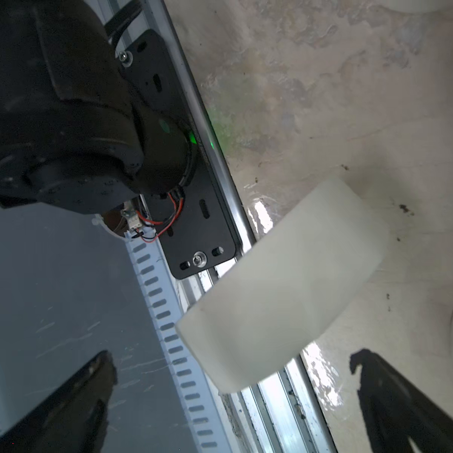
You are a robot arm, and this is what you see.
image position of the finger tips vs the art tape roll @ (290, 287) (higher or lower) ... Lower
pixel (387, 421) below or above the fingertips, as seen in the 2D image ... Below
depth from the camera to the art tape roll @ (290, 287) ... 8.8 cm
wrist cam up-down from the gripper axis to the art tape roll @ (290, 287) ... 3.0 cm up
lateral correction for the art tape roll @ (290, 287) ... Right
